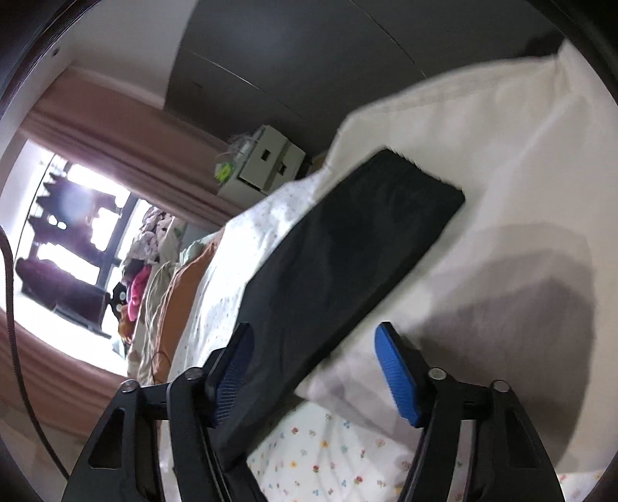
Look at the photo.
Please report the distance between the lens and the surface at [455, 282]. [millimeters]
112 mm.
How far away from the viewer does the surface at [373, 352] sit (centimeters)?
13.3 cm.
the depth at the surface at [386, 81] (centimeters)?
76.3 cm.
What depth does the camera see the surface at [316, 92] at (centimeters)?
93.5 cm.
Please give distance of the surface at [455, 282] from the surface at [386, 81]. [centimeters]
106.1 cm.
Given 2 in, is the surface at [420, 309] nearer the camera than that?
No.
